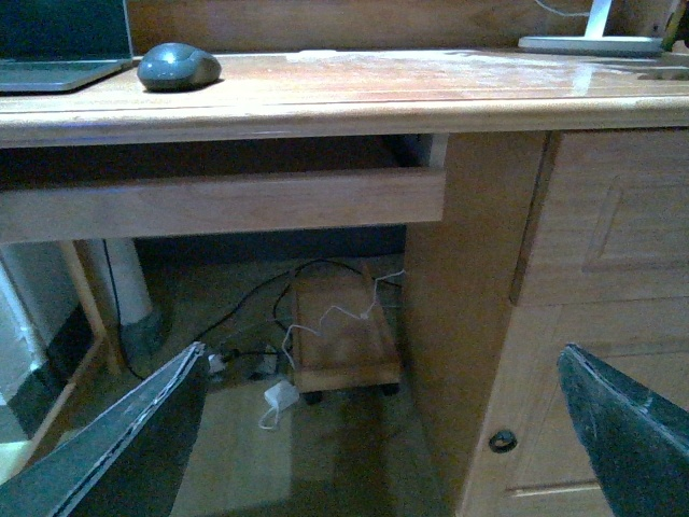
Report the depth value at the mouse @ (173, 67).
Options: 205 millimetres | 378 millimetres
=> 378 millimetres
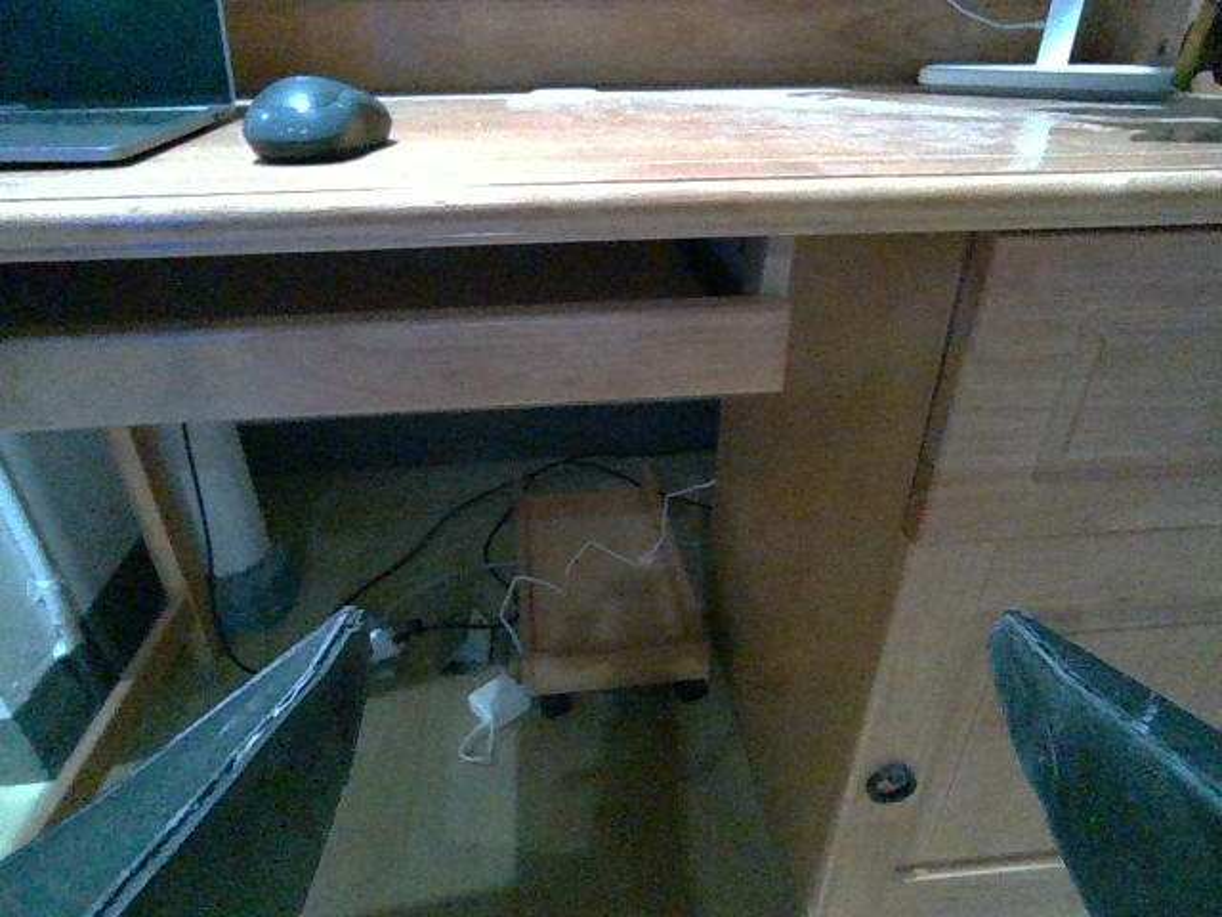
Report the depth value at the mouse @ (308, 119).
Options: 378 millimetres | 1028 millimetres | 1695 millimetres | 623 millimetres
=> 378 millimetres
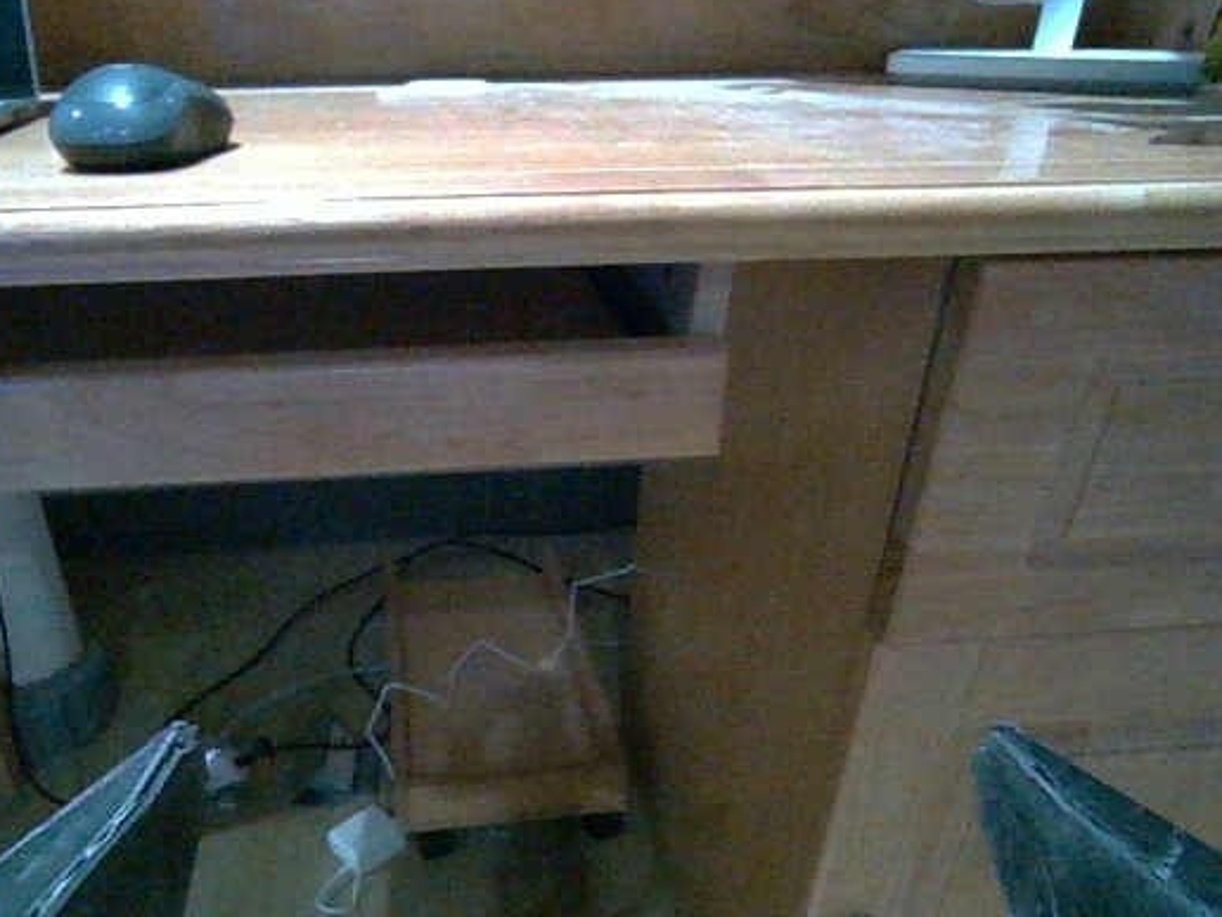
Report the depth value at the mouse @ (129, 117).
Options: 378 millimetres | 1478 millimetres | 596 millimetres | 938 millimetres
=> 378 millimetres
